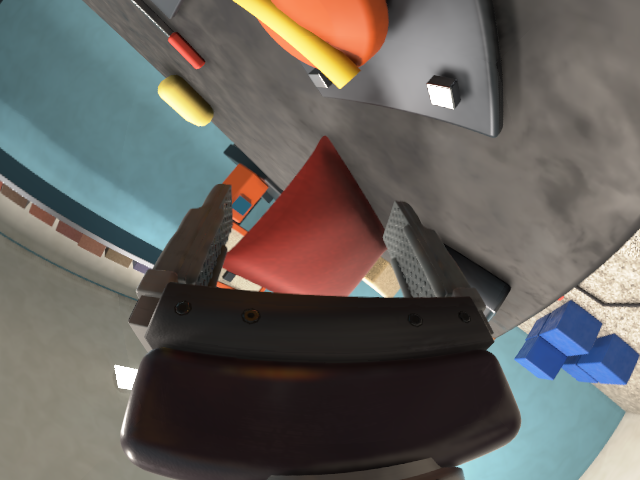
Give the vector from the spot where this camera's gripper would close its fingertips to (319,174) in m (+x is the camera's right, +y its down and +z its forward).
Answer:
(0.004, -0.055, 0.124)

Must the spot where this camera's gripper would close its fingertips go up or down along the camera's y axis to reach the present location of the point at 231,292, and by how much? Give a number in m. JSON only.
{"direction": "down", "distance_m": 0.030}

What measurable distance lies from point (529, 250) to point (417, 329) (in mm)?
161

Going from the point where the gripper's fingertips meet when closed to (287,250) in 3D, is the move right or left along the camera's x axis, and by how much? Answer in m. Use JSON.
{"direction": "left", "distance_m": 0.032}

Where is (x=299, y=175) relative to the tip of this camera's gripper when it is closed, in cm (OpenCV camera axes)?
(-1.7, -5.1, 11.4)

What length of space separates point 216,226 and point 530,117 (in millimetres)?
146

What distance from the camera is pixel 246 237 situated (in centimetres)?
26.3

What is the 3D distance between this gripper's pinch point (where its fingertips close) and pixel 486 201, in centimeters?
12.1

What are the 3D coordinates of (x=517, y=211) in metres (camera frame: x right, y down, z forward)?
(0.128, -0.018, 0.134)

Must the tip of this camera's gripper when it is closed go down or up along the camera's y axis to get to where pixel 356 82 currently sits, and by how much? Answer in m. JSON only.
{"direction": "up", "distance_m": 0.075}

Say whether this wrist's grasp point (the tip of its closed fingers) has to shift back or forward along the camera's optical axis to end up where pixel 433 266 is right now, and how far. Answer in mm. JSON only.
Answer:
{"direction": "back", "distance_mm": 49}

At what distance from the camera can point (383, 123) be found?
172 millimetres

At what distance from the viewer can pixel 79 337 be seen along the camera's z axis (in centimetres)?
237.7

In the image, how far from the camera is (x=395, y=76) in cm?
10.6

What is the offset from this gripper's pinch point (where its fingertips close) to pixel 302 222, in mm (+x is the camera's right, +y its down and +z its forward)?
(-15, -3, 133)

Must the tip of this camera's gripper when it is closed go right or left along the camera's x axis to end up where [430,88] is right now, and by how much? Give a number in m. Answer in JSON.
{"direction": "right", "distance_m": 0.050}

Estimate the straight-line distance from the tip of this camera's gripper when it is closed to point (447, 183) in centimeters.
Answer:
10.7

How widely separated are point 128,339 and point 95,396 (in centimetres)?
143.0

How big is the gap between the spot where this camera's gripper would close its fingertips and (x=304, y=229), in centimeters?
13.9

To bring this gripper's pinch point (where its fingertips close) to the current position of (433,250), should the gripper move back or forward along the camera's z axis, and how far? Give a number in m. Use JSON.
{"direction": "back", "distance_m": 0.041}
